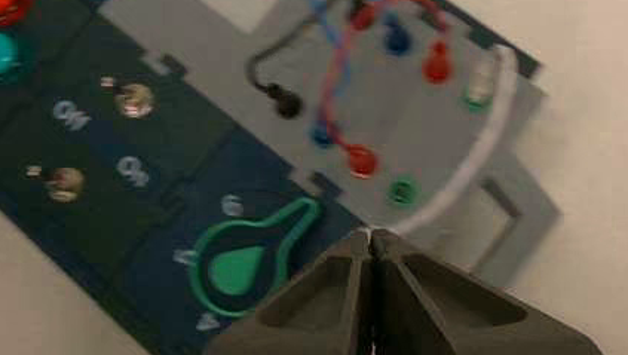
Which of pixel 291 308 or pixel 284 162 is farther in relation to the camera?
pixel 284 162

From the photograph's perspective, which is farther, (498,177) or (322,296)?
(498,177)

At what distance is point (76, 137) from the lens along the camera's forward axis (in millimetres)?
318

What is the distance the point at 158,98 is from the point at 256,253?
0.10 m

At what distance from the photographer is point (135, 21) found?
0.32 m

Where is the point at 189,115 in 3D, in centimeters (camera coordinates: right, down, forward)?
(-6.1, -3.1, 31.1)

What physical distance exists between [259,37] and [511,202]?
0.472ft

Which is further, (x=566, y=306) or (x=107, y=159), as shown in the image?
(x=566, y=306)

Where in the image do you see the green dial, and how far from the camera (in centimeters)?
[247, 259], 27.4 centimeters

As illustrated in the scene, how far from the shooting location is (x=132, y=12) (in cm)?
32.4

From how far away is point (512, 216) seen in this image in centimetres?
28.5

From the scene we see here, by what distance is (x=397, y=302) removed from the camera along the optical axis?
0.360ft

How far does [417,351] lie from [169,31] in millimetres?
259

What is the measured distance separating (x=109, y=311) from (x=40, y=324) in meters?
0.12

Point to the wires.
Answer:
(337, 61)

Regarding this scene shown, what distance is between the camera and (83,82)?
32.2 cm

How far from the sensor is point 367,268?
0.12 m

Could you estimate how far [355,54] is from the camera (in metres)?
0.30

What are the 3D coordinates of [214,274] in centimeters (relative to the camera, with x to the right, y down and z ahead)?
(-4.2, 4.1, 27.6)
